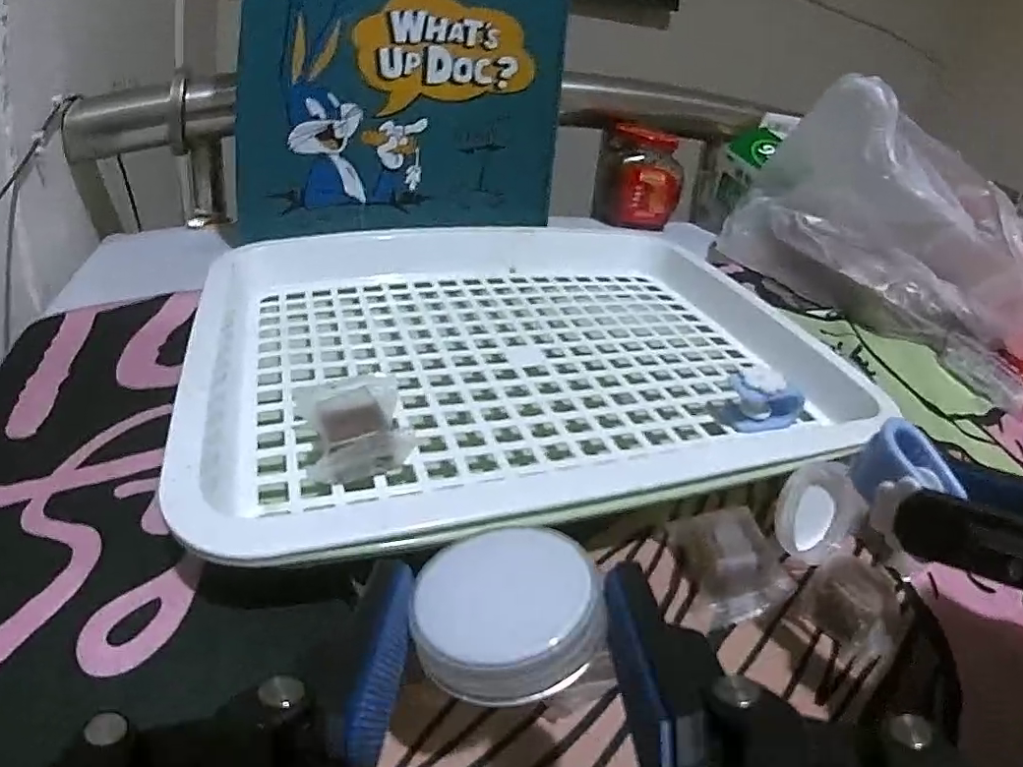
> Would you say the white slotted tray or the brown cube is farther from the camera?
The brown cube.
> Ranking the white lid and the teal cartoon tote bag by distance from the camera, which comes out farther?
The teal cartoon tote bag.
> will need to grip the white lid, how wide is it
36 mm.
